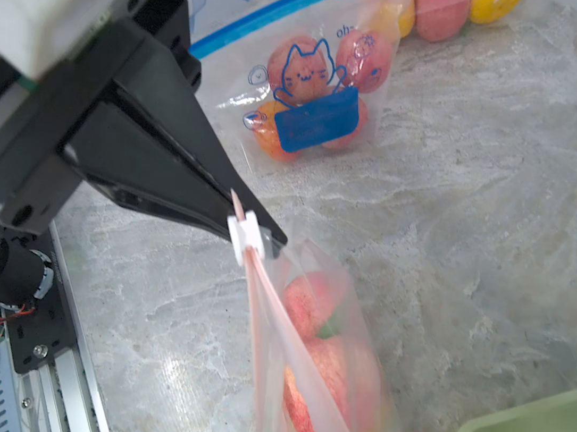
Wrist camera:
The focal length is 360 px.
Q1. Jaw opening for the peach located at x=366, y=50?
A1. about 5.9 cm

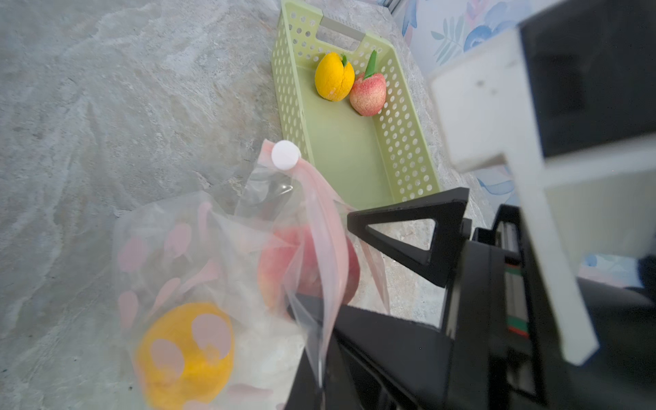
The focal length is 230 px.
Q2. Jaw opening for the yellow fruit located at x=336, y=74?
A2. about 6.3 cm

